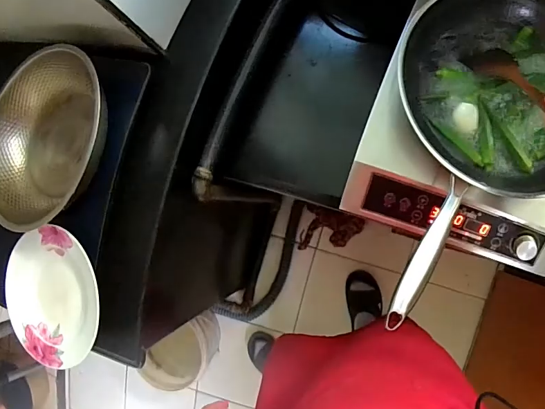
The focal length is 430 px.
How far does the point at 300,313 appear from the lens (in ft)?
4.48

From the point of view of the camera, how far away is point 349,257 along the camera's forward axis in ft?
4.43

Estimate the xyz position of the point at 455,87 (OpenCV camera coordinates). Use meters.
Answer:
(0.244, -0.175, 0.554)

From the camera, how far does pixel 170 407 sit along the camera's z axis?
1.46 metres

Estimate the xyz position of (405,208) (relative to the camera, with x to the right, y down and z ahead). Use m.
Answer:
(0.193, 0.004, 0.600)

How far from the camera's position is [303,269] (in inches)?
54.62

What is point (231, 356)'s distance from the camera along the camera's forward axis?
54.16 inches

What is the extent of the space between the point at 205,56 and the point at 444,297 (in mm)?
991

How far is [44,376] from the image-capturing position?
1.49 meters

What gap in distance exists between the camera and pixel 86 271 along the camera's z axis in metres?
0.56

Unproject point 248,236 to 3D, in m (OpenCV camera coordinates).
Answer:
(-0.076, 0.097, 1.350)

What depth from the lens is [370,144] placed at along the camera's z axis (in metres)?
0.60

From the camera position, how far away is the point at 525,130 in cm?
53.8
